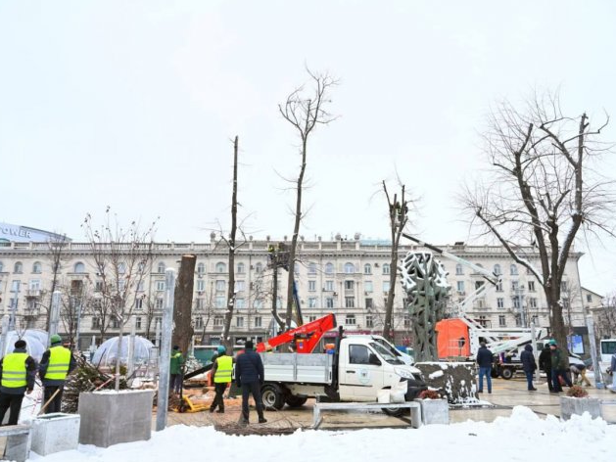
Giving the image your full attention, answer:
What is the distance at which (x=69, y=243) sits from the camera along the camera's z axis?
64.9 metres

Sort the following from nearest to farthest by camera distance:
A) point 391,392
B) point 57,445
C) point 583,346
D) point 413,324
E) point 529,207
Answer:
point 57,445 < point 391,392 < point 413,324 < point 529,207 < point 583,346

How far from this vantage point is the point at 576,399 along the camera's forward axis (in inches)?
350

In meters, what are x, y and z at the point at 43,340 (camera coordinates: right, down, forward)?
(-14.86, 6.14, 26.58)

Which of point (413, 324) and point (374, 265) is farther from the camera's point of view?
point (374, 265)

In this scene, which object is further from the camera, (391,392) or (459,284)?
(459,284)

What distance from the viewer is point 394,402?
969 centimetres

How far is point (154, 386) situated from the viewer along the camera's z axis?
1579 centimetres

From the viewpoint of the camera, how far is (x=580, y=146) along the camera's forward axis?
19849 millimetres

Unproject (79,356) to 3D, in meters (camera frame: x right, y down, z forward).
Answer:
(-6.14, 3.39, 12.72)

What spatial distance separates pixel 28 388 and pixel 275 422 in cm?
489

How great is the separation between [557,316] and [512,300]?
55917 mm

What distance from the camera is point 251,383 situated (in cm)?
1033

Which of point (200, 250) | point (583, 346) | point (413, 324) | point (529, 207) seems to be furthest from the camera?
point (200, 250)

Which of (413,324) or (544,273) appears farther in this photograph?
(544,273)

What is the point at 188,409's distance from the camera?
12337 millimetres

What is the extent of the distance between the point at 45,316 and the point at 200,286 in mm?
21338

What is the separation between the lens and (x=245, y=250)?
68.6 m

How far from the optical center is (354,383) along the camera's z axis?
39.7ft

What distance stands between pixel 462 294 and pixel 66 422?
69.4 m

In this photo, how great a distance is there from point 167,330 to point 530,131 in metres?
18.4

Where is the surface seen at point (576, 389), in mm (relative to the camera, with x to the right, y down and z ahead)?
(5113, 3017, 9022)

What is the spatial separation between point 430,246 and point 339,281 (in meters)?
43.6
